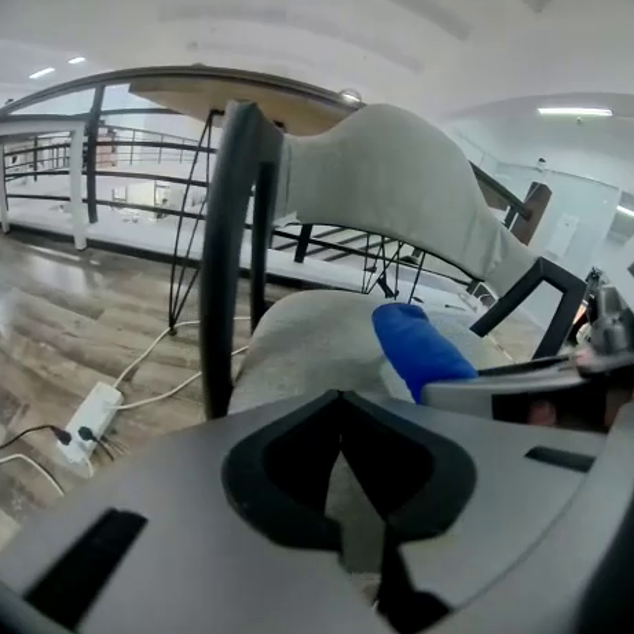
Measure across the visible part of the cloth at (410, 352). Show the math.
True size ≈ 4.3 cm
Edges: (392, 365), (439, 333)
Size in pixels = √((439 - 392)² + (365 - 333)²) = 57 px
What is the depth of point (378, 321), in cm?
18.3
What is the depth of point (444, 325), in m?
0.342
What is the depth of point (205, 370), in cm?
13.3
